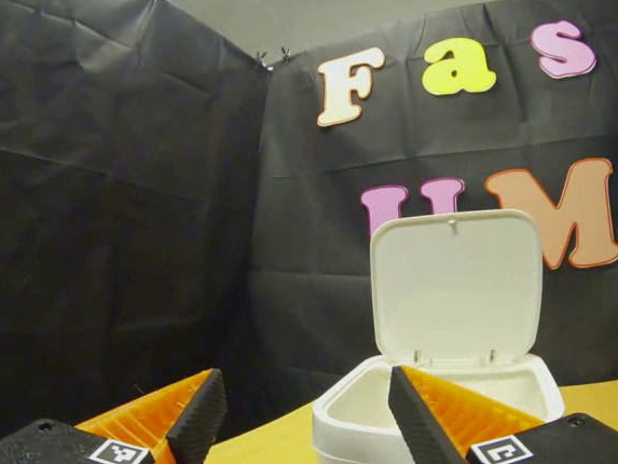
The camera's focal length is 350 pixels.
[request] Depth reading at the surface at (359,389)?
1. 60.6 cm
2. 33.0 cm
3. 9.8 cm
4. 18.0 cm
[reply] 2
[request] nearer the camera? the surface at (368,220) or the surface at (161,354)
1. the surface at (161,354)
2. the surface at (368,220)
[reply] 1
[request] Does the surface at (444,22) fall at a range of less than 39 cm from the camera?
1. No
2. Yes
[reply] 1
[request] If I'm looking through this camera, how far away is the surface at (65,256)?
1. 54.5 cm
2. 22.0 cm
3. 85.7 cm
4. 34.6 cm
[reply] 1
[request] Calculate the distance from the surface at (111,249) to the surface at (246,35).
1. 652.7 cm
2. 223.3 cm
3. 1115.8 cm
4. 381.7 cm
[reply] 2
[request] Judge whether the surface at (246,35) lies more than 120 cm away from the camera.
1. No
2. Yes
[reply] 2
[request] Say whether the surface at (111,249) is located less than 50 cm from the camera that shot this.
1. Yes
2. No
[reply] 2
